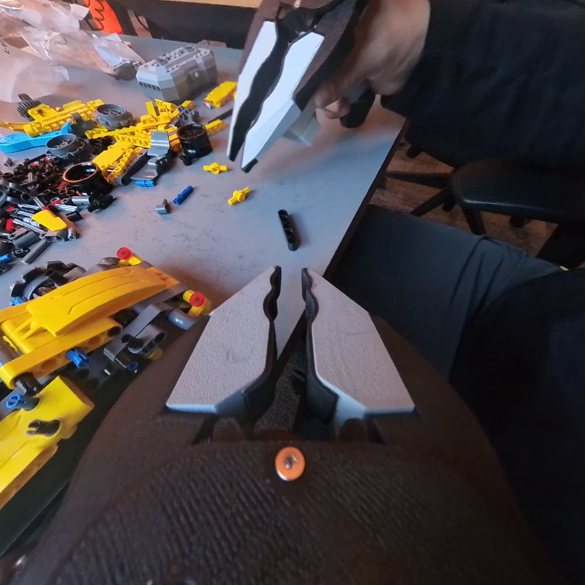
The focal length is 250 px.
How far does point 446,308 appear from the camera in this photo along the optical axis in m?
0.245

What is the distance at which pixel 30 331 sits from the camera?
0.332ft

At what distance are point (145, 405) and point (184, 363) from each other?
0.015m

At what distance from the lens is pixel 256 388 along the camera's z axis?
0.226ft

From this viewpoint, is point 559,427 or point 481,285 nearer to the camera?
point 559,427

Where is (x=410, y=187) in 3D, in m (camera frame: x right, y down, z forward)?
(0.587, -0.520, 1.220)

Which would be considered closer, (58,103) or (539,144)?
(539,144)

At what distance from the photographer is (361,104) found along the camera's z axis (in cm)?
24.7

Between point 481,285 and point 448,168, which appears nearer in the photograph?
point 481,285

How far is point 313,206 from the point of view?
21.6 cm

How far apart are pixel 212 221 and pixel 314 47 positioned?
0.466 feet

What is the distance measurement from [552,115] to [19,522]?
0.458m

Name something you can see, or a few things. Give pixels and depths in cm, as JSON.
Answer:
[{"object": "black holed beam", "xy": [288, 229], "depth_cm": 19.1}, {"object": "grey table", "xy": [221, 240], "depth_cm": 19.9}, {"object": "partly built yellow vehicle model", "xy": [79, 316], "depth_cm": 10.5}, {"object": "grey box", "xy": [180, 74], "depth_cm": 30.6}, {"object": "chair", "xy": [506, 196], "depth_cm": 26.6}]

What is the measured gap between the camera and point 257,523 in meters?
0.042

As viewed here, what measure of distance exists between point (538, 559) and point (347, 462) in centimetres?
3.3

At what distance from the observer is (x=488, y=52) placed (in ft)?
0.703

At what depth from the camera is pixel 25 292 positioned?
0.139 m

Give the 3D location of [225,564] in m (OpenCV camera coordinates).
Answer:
(-0.010, 0.042, 0.038)
